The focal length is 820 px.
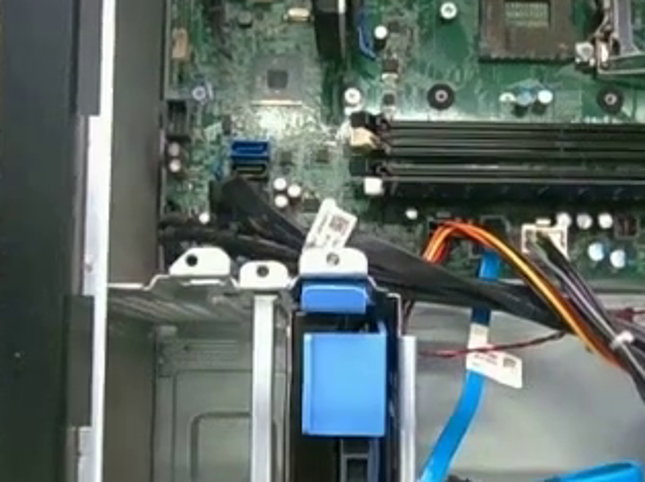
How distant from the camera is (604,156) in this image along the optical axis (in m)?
0.348

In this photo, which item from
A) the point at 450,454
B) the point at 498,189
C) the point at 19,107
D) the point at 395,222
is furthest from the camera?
the point at 395,222

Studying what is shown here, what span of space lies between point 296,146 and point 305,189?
0.020 m

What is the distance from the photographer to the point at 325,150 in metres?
0.359

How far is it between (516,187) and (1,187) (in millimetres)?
202

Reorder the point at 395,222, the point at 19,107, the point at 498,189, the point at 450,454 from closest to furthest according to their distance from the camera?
the point at 19,107, the point at 450,454, the point at 498,189, the point at 395,222

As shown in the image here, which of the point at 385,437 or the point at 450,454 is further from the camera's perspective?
the point at 450,454

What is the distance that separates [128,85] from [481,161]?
148 millimetres

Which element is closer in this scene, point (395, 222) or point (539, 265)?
point (539, 265)

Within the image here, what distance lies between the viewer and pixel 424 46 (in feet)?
1.206

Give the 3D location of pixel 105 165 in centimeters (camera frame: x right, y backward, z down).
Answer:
(-5.3, -20.6, -1.8)

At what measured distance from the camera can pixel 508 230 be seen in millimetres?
334

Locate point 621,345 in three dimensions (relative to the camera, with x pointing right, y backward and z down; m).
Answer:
(0.107, -0.285, 0.037)

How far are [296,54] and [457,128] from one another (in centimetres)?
7.8

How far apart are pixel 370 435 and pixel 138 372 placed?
0.152m

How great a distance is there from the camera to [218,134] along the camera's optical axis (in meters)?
0.363

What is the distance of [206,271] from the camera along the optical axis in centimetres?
21.1

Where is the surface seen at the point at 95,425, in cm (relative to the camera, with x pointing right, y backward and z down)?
(-5.5, -19.6, 4.5)

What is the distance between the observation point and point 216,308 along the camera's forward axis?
282mm

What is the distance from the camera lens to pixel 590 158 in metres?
0.349

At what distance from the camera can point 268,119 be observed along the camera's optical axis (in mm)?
364

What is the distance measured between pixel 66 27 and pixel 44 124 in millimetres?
24
